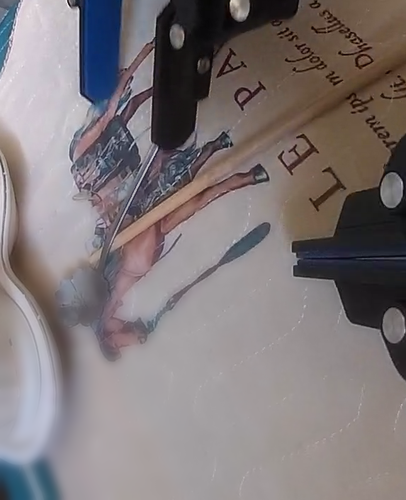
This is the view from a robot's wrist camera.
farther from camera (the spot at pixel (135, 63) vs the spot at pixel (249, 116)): The spot at pixel (135, 63).
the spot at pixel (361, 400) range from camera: 12.6 cm.
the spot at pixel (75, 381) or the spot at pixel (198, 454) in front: The spot at pixel (198, 454).
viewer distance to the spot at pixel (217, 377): 15.7 cm.
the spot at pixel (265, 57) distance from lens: 15.4 cm.
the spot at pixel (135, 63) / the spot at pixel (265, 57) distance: 6.9 cm.
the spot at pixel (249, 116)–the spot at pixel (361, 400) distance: 10.7 cm.
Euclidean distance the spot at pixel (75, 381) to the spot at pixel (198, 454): 7.4 cm.
